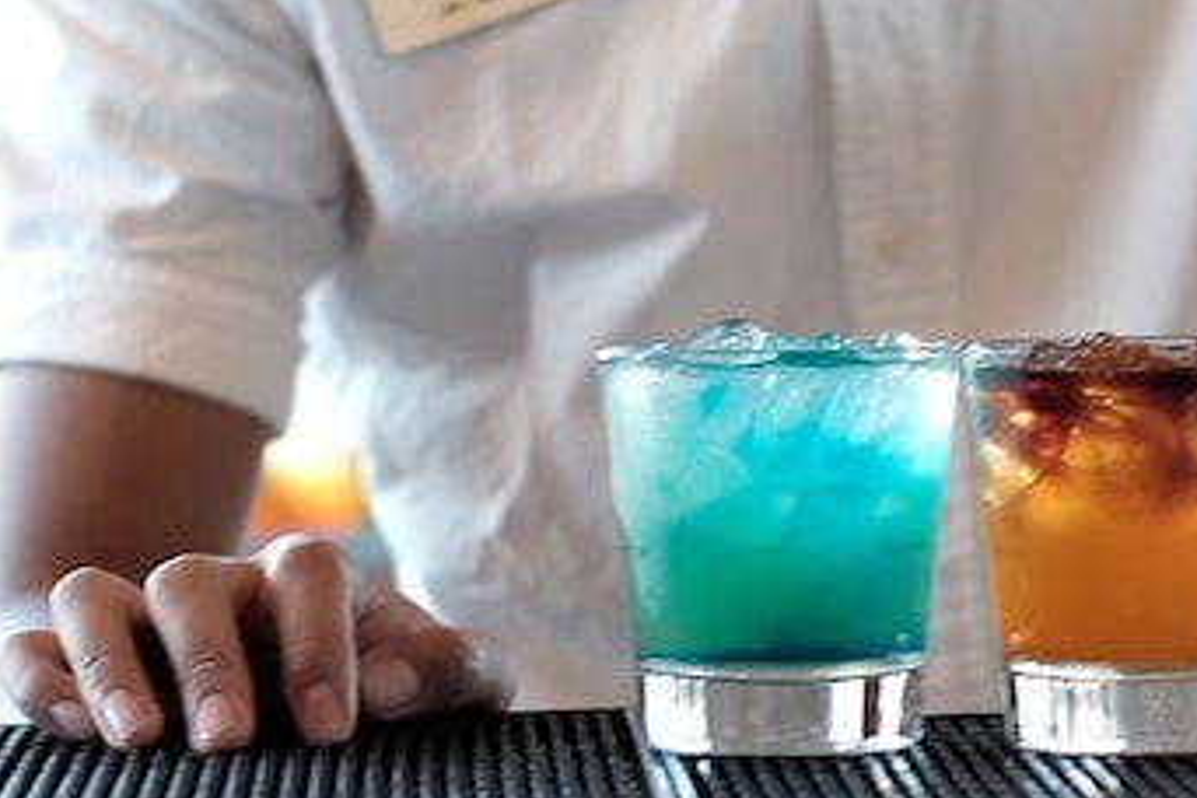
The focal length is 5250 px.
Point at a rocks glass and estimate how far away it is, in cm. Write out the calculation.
Position in the image: (778, 533)
Edge pixels: (778, 337), (778, 750)
Span in pixels = 750 − 337 = 413 px
Actual span ≈ 10.2 cm
Depth = focal length × actual span / span in pixels = 5250 × 10.2 / 413 = 129.7 cm
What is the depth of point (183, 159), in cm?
192.2
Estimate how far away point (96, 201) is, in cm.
191.8
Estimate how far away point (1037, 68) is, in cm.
196.4
